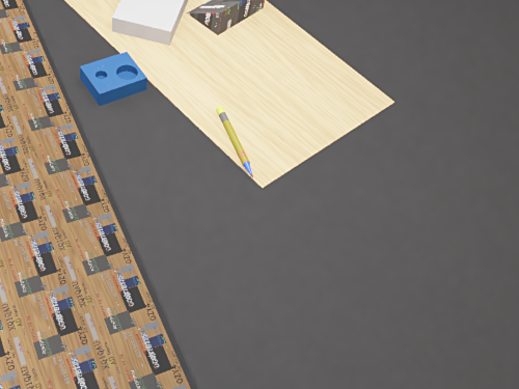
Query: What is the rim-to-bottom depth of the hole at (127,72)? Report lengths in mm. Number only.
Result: 12
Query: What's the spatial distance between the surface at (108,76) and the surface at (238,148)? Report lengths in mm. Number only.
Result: 196
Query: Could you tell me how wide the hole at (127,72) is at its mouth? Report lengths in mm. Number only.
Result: 28
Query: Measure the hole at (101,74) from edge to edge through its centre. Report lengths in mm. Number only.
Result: 16
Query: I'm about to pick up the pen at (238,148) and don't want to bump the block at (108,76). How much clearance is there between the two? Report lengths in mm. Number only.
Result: 97
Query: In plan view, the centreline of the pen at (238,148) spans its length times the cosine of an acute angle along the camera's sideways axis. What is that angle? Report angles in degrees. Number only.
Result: 68
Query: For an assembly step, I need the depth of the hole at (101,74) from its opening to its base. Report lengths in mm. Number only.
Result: 9
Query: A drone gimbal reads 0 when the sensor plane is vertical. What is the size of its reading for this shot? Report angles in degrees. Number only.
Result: 51
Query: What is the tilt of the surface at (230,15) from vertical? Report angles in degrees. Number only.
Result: 1
